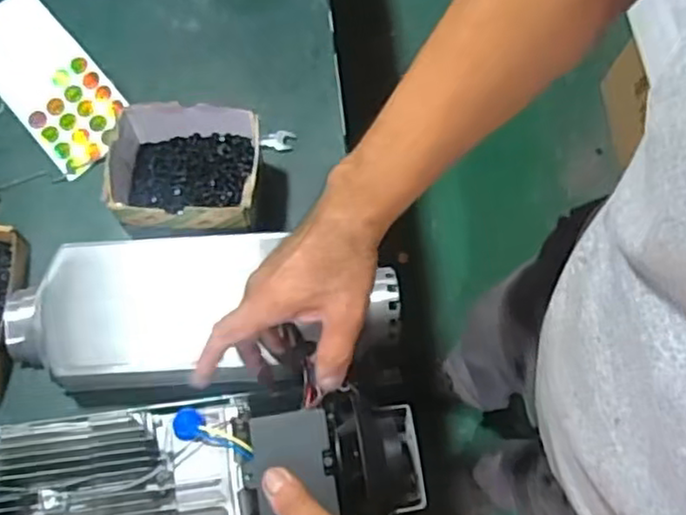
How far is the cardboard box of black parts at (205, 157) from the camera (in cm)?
71.4
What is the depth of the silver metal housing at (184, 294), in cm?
69.3
